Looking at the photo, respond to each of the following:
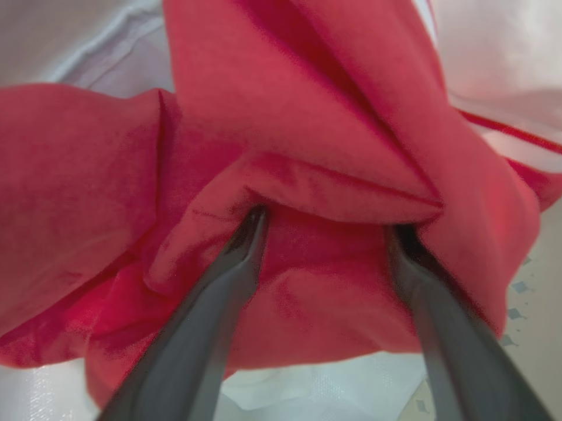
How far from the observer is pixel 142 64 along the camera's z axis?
14.4cm

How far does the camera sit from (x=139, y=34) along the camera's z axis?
0.14 m

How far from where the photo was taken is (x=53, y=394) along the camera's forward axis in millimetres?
145

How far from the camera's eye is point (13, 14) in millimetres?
110

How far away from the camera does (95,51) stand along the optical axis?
13.5cm
